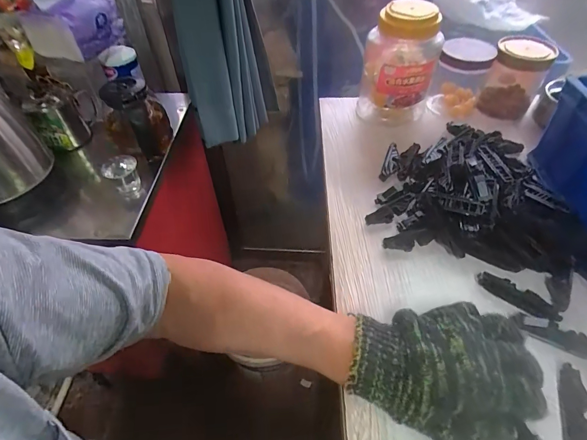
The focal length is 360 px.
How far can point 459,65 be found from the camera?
58.2 cm

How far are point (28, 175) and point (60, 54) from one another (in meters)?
0.194

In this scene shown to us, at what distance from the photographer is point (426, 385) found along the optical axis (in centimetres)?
28.0

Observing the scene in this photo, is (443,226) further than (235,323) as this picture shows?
Yes

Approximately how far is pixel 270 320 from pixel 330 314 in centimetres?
5.9

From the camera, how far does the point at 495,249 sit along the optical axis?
41.4 centimetres

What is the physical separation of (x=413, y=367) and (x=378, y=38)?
0.478 metres

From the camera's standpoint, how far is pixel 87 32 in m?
0.522

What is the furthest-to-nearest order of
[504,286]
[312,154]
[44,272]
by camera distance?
[312,154], [504,286], [44,272]

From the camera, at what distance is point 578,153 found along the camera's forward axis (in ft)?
1.464

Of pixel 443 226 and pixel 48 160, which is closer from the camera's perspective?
pixel 443 226

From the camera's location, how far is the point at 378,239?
0.448 metres

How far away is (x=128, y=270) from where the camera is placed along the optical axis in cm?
30.8

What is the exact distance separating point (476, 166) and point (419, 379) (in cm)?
30.1

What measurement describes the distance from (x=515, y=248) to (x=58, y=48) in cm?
69.4

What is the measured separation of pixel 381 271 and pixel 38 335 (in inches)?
12.91

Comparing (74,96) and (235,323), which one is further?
(74,96)

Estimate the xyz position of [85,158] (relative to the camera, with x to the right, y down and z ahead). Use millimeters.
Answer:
(-398, -118, 684)

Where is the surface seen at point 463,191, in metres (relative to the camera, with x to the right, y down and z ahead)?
(0.213, -0.035, 0.448)

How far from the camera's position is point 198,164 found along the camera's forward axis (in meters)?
1.024

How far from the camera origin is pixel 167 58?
79.7 cm

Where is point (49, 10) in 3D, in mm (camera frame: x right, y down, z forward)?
(-347, -298, 510)

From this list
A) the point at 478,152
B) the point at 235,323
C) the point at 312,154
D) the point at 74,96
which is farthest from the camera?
the point at 312,154
